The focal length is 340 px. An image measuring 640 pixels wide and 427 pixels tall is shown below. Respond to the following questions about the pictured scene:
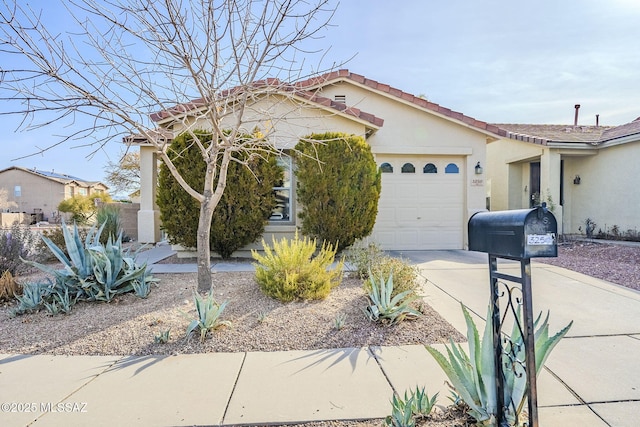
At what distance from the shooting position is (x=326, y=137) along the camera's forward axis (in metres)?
7.84

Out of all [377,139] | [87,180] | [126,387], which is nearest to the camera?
[126,387]

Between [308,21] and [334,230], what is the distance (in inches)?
174

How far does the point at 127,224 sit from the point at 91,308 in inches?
348

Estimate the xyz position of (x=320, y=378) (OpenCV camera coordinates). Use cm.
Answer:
(0, 146, 303)

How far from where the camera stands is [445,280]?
6.46 m

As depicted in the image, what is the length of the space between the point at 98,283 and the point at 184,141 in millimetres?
3741

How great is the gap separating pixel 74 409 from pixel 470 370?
116 inches

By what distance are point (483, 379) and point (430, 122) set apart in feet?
29.8

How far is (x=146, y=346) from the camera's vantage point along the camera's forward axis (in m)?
3.67

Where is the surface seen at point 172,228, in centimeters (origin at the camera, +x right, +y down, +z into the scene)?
(-335, 34, 777)

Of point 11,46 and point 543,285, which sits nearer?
point 11,46

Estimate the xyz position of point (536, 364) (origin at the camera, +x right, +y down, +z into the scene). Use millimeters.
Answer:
(1360, 949, 2152)

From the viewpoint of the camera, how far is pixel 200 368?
10.6 feet

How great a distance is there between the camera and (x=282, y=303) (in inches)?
189

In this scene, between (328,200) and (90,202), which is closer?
(328,200)

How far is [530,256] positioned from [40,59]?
5.52 m

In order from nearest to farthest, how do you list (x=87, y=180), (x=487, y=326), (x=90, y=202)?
(x=487, y=326) < (x=90, y=202) < (x=87, y=180)

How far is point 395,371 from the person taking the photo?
10.3ft

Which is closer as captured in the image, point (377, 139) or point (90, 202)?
point (377, 139)

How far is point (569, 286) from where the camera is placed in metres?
6.03

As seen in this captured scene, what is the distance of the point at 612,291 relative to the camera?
18.7 ft

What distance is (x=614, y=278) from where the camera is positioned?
6578 millimetres
